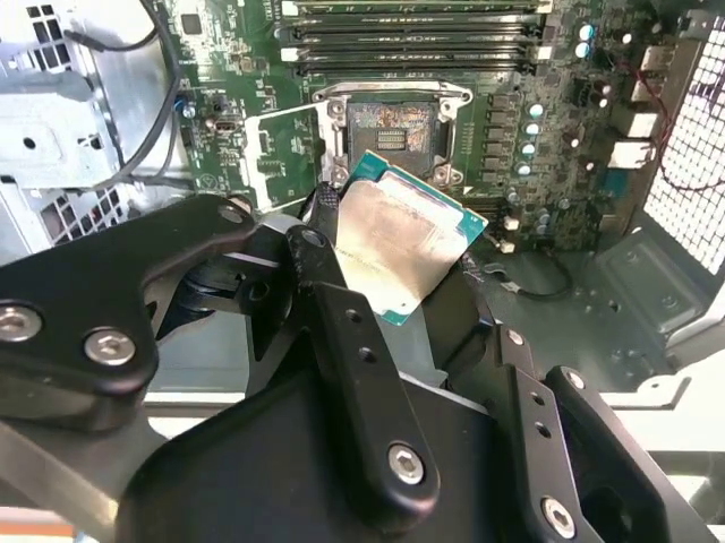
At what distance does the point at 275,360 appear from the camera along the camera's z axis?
0.10 m

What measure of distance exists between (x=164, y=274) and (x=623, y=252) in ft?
0.94

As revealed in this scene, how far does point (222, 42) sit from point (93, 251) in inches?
9.61

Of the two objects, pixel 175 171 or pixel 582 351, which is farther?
pixel 175 171

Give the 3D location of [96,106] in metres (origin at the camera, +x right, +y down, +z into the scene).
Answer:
(-0.133, -0.082, 0.225)

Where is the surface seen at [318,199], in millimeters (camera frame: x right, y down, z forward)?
(-12, -21, 133)

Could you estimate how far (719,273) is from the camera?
22.6cm

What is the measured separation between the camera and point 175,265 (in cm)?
8.2

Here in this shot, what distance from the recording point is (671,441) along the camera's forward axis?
0.805 feet

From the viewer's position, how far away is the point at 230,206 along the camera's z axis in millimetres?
105

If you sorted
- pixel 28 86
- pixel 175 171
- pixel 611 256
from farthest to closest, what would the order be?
1. pixel 175 171
2. pixel 611 256
3. pixel 28 86

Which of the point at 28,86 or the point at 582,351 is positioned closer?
the point at 28,86

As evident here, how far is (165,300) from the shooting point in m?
0.09

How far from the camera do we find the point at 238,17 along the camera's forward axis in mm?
264

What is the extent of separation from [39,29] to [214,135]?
110mm

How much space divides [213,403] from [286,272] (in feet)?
0.52

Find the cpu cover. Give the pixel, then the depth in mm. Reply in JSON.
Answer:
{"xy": [279, 158], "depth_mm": 314}

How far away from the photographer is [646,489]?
0.08 metres
